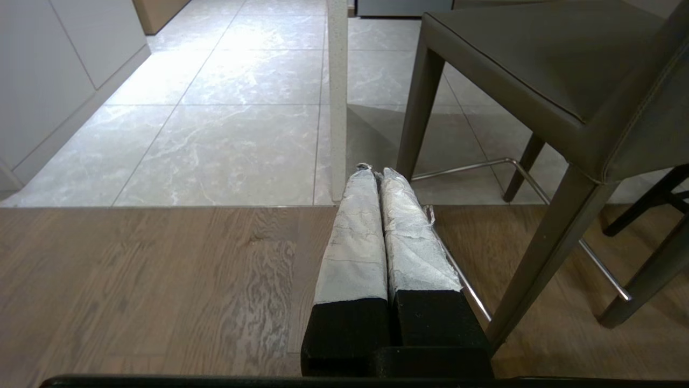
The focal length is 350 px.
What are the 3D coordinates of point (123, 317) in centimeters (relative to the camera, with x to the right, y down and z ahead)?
(-50.9, 27.5, 79.4)

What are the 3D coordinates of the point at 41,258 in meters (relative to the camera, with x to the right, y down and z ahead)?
(-0.795, 0.158, 0.901)

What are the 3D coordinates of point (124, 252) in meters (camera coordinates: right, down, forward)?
(-0.585, 0.144, 0.916)

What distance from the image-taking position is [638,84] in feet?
0.971

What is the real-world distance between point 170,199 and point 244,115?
19.76 inches

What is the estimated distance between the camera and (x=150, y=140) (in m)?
1.252

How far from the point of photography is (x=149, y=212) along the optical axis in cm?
101.1

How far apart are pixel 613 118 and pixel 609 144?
2.6 centimetres

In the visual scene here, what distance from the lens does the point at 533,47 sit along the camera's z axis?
0.492 m

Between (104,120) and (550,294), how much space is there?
63.52 inches

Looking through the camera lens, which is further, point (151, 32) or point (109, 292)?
point (151, 32)

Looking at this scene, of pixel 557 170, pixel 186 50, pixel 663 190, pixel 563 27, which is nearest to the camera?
pixel 563 27

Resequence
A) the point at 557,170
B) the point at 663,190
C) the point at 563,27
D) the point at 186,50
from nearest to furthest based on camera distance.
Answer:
the point at 563,27 → the point at 663,190 → the point at 557,170 → the point at 186,50

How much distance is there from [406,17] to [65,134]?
1.961m

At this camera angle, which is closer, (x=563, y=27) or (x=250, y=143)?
(x=563, y=27)

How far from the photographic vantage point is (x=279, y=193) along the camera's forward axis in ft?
3.558

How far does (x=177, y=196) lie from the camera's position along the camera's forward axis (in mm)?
1058

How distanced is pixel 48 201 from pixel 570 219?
1.316 meters

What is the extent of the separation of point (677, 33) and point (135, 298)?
101.4 centimetres

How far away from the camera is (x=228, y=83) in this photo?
62.79 inches

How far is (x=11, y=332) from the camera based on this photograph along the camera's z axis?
77.0 centimetres

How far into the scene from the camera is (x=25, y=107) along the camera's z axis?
108.4 cm

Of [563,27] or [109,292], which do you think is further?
[109,292]
